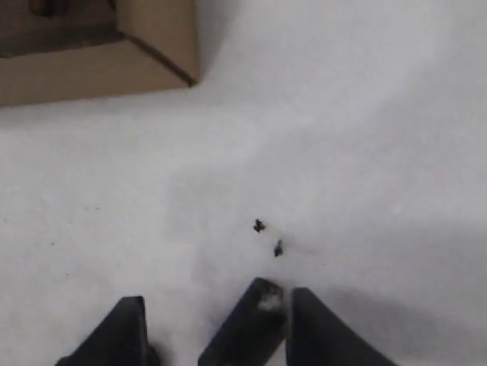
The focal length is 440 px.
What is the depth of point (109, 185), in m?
0.15
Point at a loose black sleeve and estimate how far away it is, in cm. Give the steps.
Position in the image: (243, 338)
Opposite edges: (224, 321), (271, 355)
Span in pixels = √((271 - 224)² + (355 - 321)²) = 58 px
Physical span ≈ 1.7 cm
Depth = focal length × physical span / span in pixels = 440 × 1.7 / 58 = 12.9 cm
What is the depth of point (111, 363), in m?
0.09
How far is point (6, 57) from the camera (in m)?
0.11
